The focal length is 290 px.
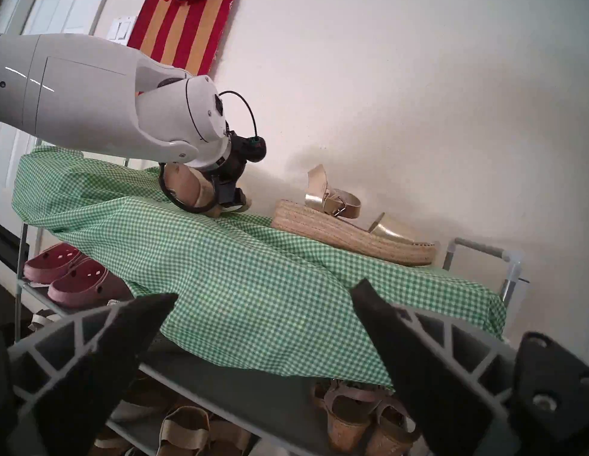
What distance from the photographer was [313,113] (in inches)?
26.90

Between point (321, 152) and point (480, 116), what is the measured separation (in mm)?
350

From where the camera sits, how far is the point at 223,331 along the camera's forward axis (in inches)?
13.90

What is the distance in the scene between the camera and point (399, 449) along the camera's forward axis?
0.381 m

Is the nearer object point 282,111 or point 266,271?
point 266,271

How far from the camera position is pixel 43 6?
107.7 cm

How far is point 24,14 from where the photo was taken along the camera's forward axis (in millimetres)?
1079

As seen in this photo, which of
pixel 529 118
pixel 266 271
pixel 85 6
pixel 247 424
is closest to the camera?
pixel 266 271

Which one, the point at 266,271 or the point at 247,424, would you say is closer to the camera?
the point at 266,271

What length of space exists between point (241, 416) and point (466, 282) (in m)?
0.370

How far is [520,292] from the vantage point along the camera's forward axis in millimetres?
572

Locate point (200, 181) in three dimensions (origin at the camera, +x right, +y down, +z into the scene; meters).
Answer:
(-0.141, -0.070, 0.428)

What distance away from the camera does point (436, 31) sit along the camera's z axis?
611 mm

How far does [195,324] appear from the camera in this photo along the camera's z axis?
36.7 cm

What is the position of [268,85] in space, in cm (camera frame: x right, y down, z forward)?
(-5.9, -36.1, 71.0)

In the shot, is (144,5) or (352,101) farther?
(144,5)

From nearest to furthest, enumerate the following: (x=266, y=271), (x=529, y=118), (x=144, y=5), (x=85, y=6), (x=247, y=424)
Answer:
(x=266, y=271)
(x=247, y=424)
(x=529, y=118)
(x=144, y=5)
(x=85, y=6)

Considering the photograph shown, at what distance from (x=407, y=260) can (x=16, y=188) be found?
28.31 inches

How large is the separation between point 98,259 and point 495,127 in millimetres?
795

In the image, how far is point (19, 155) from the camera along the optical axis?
3.601ft

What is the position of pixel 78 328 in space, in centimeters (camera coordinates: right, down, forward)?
(-6.0, 2.8, 7.1)

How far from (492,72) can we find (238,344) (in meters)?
0.734

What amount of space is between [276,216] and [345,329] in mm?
200
